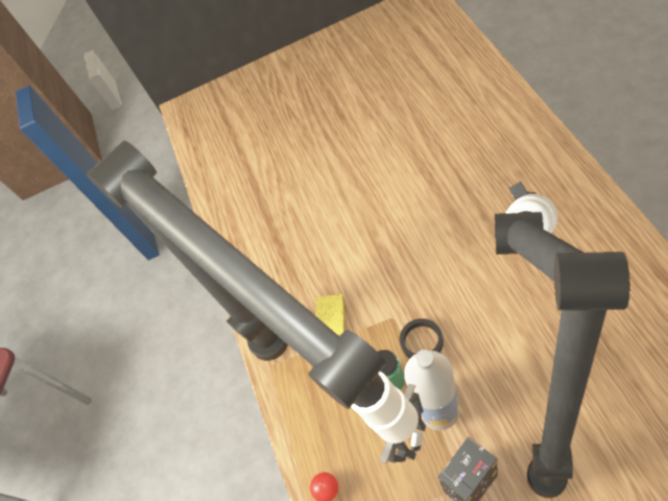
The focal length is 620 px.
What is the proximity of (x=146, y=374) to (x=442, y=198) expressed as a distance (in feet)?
4.377

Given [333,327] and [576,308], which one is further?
[333,327]

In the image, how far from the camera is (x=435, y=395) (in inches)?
43.52

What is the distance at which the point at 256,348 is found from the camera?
1.459 m

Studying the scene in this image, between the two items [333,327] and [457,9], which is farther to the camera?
[457,9]

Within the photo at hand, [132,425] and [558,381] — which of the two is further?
[132,425]

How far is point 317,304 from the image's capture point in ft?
4.894

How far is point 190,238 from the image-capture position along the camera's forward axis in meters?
0.917

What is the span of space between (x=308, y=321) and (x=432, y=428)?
579 millimetres

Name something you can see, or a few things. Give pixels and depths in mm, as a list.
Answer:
- bottle [434, 388]: 1098 mm
- box [469, 472]: 1100 mm
- sponge [331, 311]: 1473 mm

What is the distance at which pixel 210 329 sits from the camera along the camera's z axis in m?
2.326

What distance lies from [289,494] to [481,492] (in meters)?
0.401

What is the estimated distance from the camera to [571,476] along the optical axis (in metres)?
1.051

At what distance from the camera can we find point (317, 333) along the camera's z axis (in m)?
0.844

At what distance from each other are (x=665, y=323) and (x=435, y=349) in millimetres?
485

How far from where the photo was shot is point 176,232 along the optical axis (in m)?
0.926

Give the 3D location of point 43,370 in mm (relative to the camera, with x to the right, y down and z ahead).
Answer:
(-1131, 465, 2403)

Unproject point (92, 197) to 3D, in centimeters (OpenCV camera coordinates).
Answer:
(-85.4, -18.6, 218.5)
